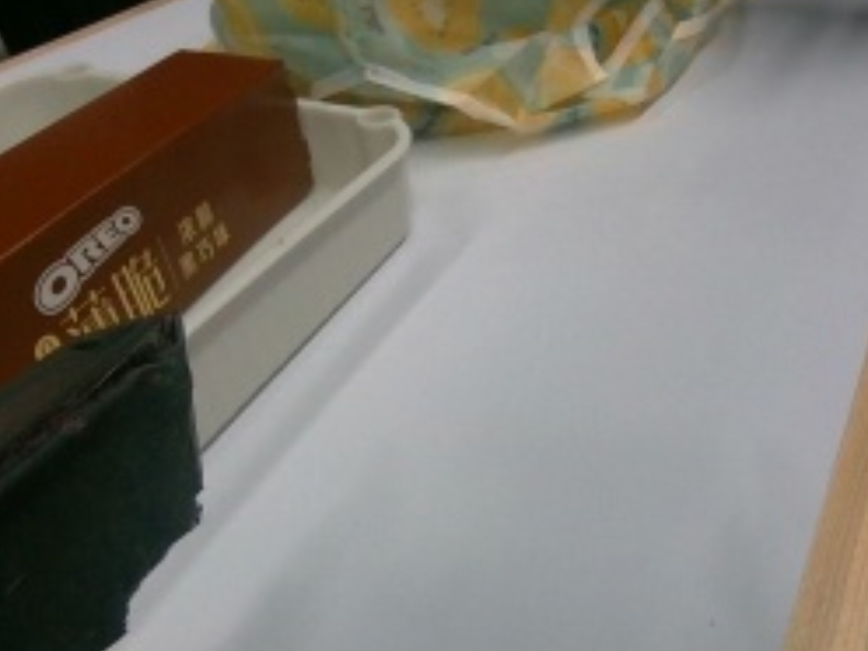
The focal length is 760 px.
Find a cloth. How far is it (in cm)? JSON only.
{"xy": [488, 12], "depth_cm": 33.1}
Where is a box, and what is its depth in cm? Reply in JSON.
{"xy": [85, 232], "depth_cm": 21.2}
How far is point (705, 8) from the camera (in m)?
0.424
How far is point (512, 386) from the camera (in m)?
0.224
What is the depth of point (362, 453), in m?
0.208
